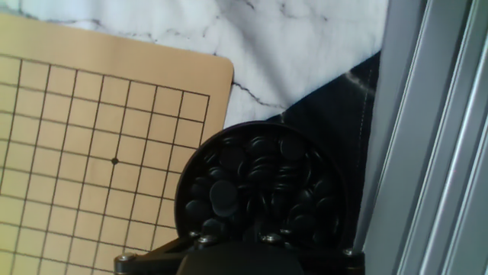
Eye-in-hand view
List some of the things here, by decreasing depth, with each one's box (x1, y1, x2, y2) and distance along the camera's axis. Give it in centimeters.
1. wooden go board: [0, 15, 233, 275]; 29.5 cm
2. black go stone: [280, 134, 306, 160]; 26.4 cm
3. black go stone: [296, 189, 314, 205]; 26.3 cm
4. black go stone: [288, 203, 313, 219]; 26.3 cm
5. black go stone: [247, 169, 274, 182]; 26.3 cm
6. black round bowl: [175, 121, 348, 248]; 26.3 cm
7. black go stone: [202, 218, 228, 238]; 26.2 cm
8. black go stone: [237, 161, 250, 178]; 26.2 cm
9. black go stone: [290, 214, 316, 232]; 26.2 cm
10. black go stone: [316, 197, 336, 215]; 26.2 cm
11. black go stone: [313, 176, 334, 198]; 26.1 cm
12. black go stone: [247, 137, 276, 157]; 26.1 cm
13. black go stone: [210, 180, 237, 209]; 26.0 cm
14. black go stone: [220, 147, 246, 171]; 26.0 cm
15. black go stone: [208, 167, 232, 180]; 25.9 cm
16. black go stone: [222, 135, 243, 146]; 25.9 cm
17. black go stone: [185, 200, 211, 222]; 25.8 cm
18. black go stone: [204, 150, 218, 165]; 25.7 cm
19. black go stone: [190, 183, 210, 200]; 25.6 cm

